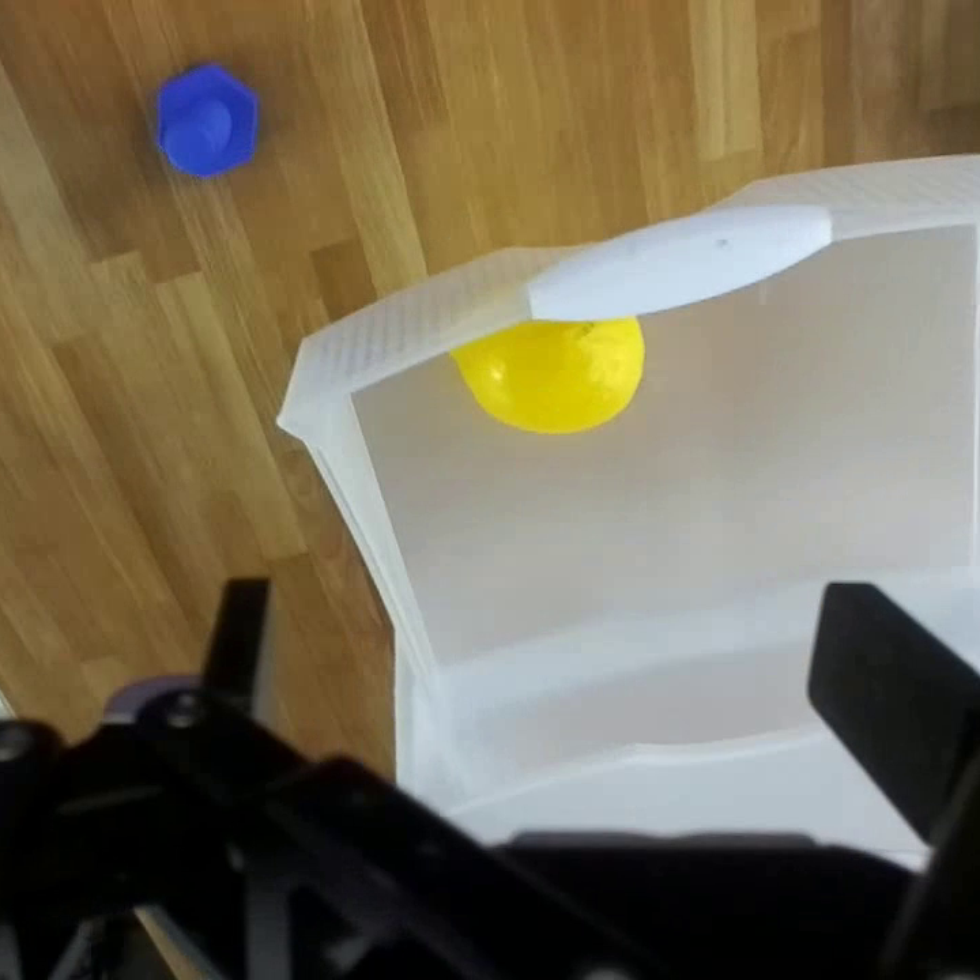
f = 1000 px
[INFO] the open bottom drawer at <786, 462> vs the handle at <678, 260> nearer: the handle
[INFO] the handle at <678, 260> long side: 9 cm
